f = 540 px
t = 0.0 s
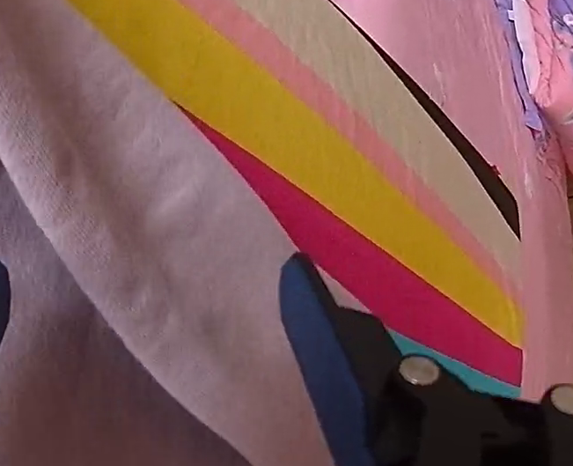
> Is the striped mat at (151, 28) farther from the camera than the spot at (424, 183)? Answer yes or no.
no
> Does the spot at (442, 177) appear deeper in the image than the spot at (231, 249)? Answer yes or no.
yes
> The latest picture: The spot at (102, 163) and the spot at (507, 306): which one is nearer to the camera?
the spot at (102, 163)
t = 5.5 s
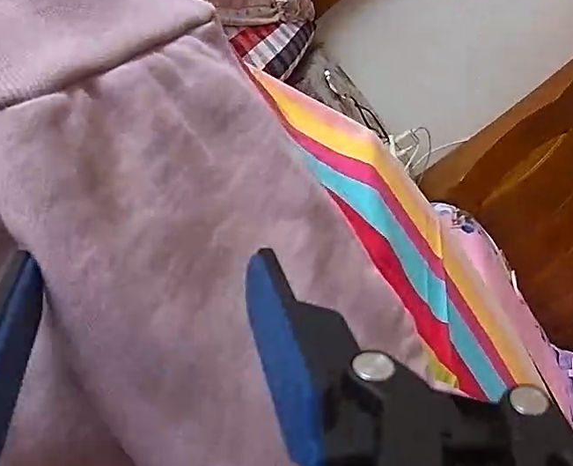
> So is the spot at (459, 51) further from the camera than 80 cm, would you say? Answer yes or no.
yes
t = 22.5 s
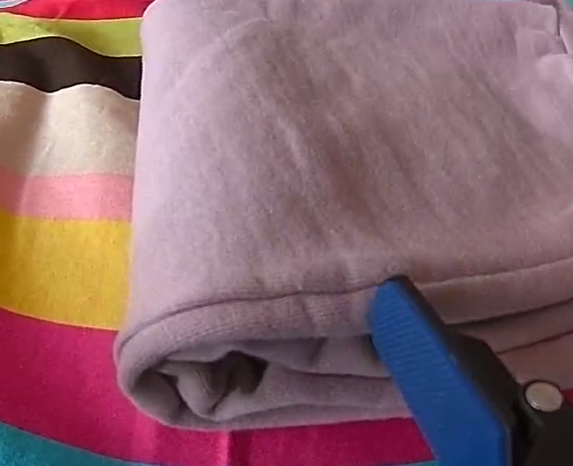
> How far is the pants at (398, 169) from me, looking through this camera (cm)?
17.1 cm
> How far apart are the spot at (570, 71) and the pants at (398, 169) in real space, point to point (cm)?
13.4 cm
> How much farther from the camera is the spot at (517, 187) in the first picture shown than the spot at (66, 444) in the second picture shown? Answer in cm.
97.5 cm
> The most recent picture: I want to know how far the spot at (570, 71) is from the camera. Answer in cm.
23.3 cm
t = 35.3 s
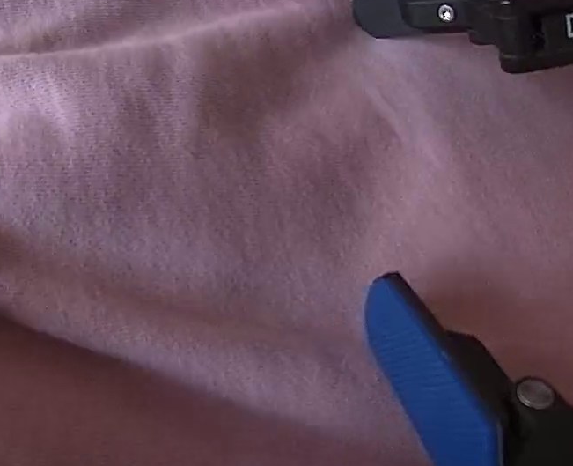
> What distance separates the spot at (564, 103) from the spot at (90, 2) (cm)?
16.6 cm
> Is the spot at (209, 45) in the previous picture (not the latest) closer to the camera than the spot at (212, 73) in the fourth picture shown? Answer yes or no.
no
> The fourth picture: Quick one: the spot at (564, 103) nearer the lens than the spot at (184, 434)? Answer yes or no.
no
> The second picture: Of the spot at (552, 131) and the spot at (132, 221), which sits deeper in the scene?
the spot at (552, 131)
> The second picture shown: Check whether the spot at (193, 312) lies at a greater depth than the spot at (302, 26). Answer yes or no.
no
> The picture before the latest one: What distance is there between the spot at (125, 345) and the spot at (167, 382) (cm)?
1.7 cm
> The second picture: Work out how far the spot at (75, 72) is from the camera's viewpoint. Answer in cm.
13.7 cm
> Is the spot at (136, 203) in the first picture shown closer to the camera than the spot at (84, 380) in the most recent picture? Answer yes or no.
no
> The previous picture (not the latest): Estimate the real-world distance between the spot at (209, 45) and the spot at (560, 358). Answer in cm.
17.1 cm
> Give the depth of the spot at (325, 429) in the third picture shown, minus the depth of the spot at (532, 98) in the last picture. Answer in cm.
-2.4 cm
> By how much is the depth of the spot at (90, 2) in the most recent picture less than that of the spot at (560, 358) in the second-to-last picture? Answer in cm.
2.1 cm
